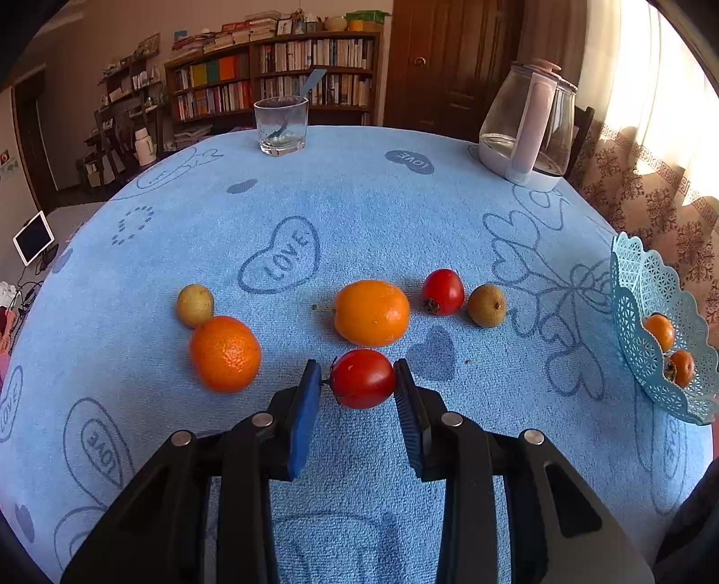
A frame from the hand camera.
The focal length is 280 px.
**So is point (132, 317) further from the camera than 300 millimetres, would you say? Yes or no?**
No

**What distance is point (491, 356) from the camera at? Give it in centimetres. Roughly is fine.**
Roughly 15 centimetres from the viewpoint.

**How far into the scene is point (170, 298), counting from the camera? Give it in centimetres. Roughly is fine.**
Roughly 17 centimetres from the viewpoint.

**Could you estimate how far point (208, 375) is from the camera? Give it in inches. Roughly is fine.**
Depth: 4 inches.

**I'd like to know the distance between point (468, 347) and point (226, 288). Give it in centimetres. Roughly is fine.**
That's roughly 16 centimetres.

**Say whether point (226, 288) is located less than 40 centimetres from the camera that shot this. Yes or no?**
Yes

